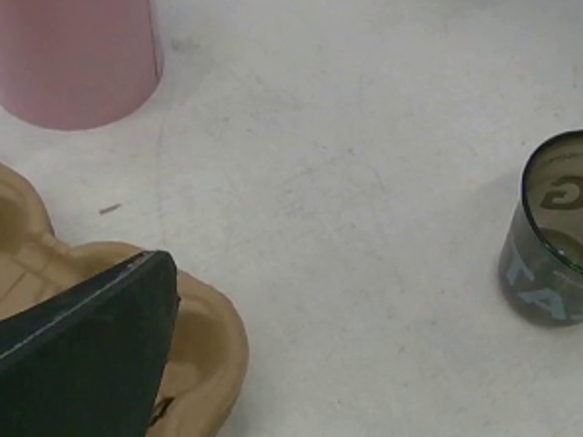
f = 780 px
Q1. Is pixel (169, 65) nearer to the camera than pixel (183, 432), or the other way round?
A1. pixel (183, 432)

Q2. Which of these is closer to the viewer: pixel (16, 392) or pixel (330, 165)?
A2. pixel (16, 392)

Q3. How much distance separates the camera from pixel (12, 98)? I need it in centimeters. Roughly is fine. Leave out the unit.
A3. 47

